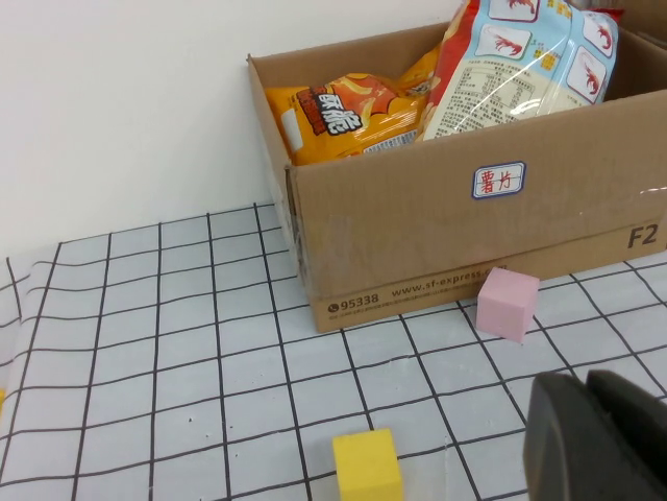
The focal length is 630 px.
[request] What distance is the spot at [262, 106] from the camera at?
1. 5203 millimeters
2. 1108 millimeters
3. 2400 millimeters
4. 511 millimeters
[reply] 4. 511 millimeters
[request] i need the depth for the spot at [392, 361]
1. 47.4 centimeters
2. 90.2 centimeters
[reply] 1. 47.4 centimeters
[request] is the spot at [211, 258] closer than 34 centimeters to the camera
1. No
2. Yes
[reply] 1. No
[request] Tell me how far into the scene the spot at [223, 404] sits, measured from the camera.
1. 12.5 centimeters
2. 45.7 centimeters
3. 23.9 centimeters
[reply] 2. 45.7 centimeters
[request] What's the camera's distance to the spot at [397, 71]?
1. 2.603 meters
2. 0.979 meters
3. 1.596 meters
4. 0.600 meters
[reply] 4. 0.600 meters
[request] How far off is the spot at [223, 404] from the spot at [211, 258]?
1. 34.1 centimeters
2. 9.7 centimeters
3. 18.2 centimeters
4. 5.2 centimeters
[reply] 3. 18.2 centimeters
